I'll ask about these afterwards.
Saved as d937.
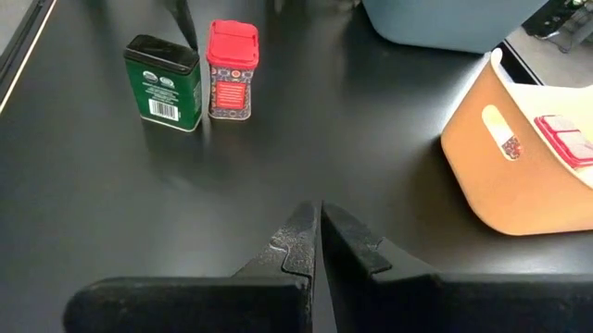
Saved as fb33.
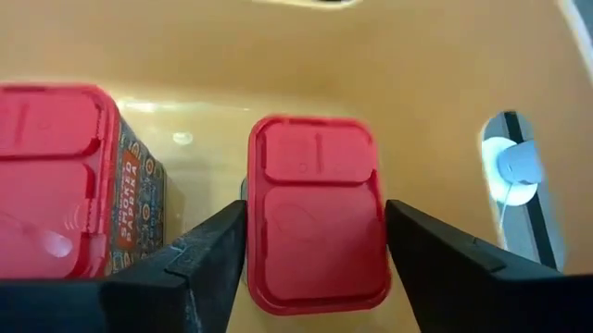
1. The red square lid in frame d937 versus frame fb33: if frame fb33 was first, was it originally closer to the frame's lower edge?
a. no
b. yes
b
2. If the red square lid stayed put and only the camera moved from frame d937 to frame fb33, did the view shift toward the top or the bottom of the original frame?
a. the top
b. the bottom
a
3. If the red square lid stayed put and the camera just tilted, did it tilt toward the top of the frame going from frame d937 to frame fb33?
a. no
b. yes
b
